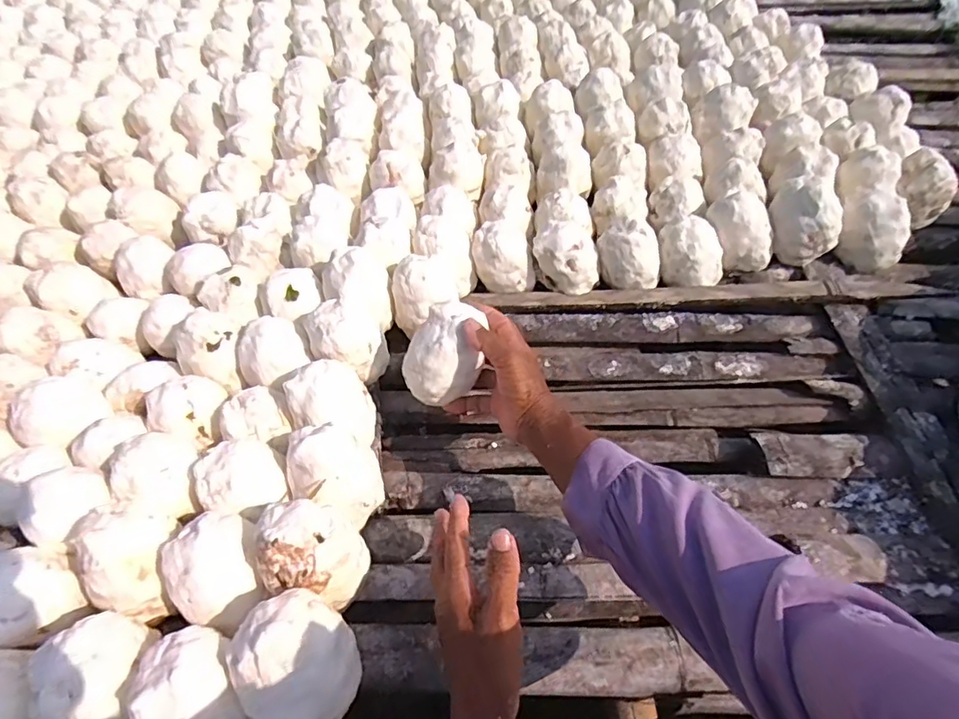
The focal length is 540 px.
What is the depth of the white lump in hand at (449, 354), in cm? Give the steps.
Edge pixels: (468, 304), (424, 404)
Real size ≈ 11.3 cm
Apparent size = sqrt((468 - 424)^2 + (404 - 304)^2) = 109 px
Depth = focal length * real size / apparent size = 540 * 11.3 / 109 = 56.0 cm
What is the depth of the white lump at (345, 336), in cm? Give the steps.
Edge pixels: (302, 318), (389, 361)
Real size ≈ 11.0 cm
Apparent size = sqrt((389 - 302)^2 + (361 - 318)^2) = 97 px
Depth = focal length * real size / apparent size = 540 * 11.0 / 97 = 61.2 cm
